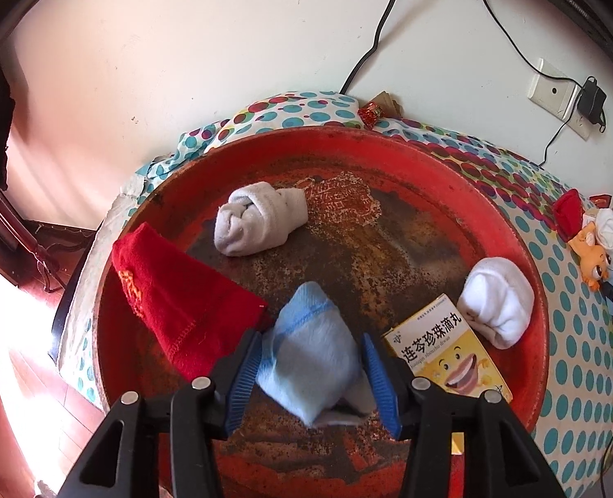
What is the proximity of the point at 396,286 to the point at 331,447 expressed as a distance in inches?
4.63

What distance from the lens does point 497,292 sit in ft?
0.399

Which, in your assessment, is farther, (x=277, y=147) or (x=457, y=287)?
(x=277, y=147)

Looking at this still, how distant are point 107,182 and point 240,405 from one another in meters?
0.836

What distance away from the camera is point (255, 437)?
0.114 metres

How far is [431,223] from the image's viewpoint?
0.208 meters

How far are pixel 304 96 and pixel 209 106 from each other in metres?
0.192

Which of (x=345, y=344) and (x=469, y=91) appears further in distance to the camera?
(x=469, y=91)

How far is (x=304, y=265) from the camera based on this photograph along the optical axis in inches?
7.19

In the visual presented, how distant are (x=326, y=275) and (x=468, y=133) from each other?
1.185ft

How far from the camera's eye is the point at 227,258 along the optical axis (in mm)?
186

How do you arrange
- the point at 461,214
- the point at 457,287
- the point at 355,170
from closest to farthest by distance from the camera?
the point at 457,287 → the point at 461,214 → the point at 355,170

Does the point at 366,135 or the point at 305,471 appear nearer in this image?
the point at 305,471

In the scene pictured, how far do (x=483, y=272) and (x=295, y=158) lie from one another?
0.650 ft

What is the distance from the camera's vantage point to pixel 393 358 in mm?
86

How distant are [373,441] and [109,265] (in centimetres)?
20.7

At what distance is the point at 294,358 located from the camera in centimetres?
10.8

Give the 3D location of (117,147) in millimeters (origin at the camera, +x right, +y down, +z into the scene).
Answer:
(-484, -271, 476)

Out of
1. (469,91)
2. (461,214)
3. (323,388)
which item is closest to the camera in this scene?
(323,388)

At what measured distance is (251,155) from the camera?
22.7 centimetres

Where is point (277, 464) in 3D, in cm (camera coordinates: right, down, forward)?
(-1.7, 12.2, 10.4)

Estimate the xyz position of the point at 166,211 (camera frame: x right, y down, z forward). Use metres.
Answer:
(-0.117, -0.033, 0.187)

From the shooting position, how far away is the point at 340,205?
21.8 centimetres
